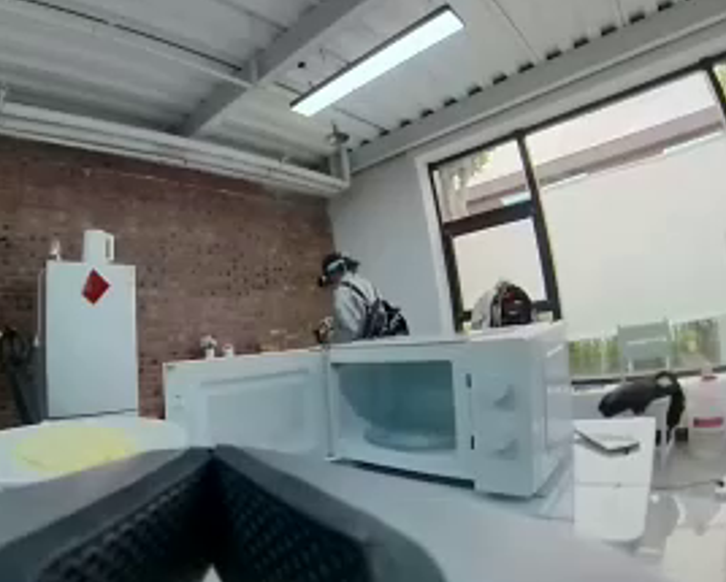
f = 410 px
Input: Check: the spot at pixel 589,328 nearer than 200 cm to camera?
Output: Nope
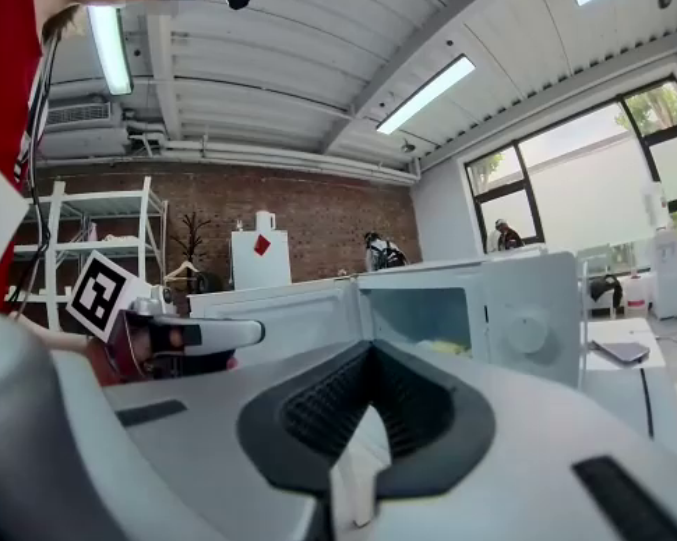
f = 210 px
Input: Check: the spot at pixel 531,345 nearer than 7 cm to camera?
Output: Nope
